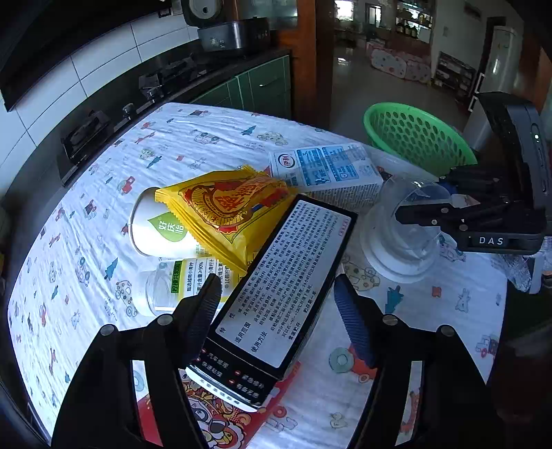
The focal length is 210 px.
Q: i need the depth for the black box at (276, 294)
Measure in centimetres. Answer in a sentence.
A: Its depth is about 10.2 centimeters.
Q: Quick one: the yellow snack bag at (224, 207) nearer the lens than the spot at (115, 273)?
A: Yes.
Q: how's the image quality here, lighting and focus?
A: The table is well lit and mostly sharp, while the room behind is darker.
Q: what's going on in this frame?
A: Black gripper fingers are around a dark box with a white text panel, amid packaged goods on a table with a cartoon-print cloth, while a second black gripper is at the right by a clear and white container.
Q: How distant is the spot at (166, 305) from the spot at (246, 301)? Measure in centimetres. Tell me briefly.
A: Approximately 6.7 centimeters.
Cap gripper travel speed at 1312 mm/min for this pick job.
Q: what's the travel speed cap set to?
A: It's capped at 1312 mm/min.
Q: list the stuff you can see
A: yellow packet, dark box with text panel, white and blue box, red packet, containers, green basket, black grippers, patterned tablecloth
